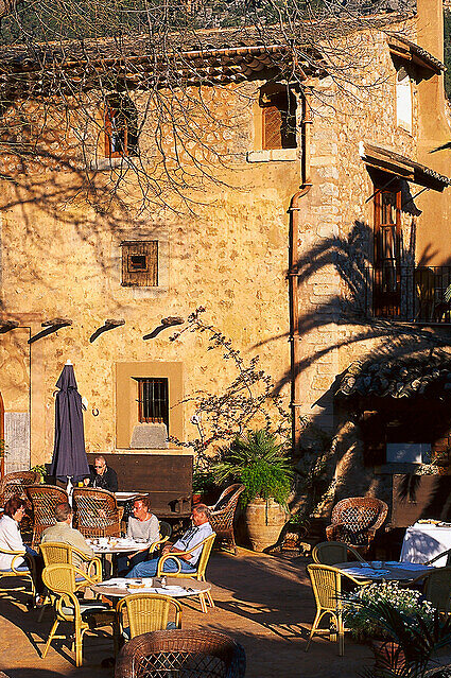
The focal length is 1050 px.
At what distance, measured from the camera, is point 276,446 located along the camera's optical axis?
15.7 metres

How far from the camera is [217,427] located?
1654cm

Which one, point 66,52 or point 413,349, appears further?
point 413,349

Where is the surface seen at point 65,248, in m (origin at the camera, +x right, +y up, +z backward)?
(-2.68, 1.52, -17.78)

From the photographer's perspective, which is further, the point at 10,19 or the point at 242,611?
the point at 242,611

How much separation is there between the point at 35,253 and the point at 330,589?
10.3 metres

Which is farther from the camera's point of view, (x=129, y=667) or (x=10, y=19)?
(x=10, y=19)

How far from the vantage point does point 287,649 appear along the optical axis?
9.42 meters

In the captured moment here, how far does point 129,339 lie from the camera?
56.6 feet

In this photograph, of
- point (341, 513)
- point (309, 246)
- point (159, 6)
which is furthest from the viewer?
point (309, 246)

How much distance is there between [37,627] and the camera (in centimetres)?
1052

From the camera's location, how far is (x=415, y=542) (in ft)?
38.4

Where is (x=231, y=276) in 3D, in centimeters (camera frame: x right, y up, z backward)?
(10, 99, -1658)

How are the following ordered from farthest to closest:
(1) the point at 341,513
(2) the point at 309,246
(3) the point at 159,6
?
(2) the point at 309,246, (1) the point at 341,513, (3) the point at 159,6

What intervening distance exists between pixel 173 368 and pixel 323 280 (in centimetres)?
284

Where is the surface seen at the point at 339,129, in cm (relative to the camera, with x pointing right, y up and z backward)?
(175, 323, -1614)

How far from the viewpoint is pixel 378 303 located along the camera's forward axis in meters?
17.3

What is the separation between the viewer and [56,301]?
1784 centimetres

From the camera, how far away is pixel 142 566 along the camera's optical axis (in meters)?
10.6

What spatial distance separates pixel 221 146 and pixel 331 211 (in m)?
2.12

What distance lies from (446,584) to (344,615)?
94 cm

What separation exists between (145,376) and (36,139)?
14.7 ft

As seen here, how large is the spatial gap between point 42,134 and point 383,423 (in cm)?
758
